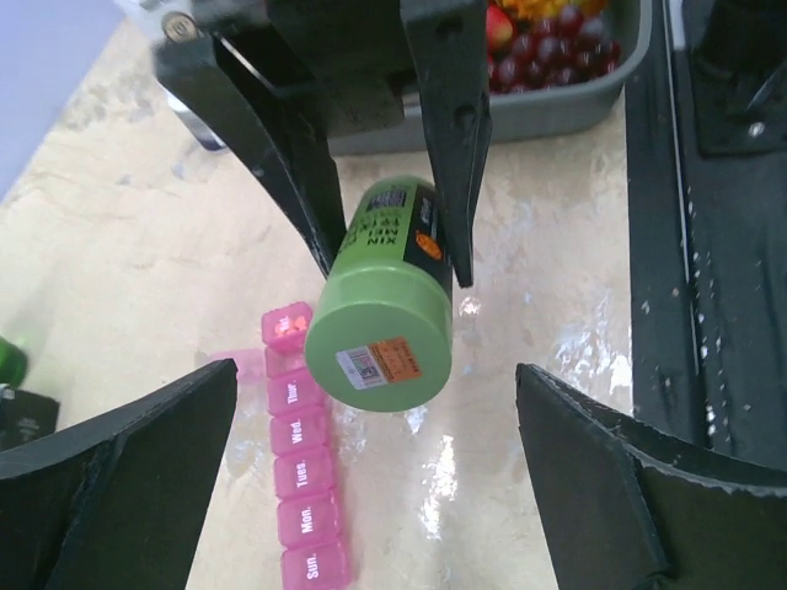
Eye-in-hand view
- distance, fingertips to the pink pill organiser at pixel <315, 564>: 19.6 centimeters
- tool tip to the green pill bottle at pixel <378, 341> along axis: 1.1 centimeters
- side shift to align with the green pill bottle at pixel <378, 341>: right 0.1 centimeters
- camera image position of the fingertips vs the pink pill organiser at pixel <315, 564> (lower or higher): higher
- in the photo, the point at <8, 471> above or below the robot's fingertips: below
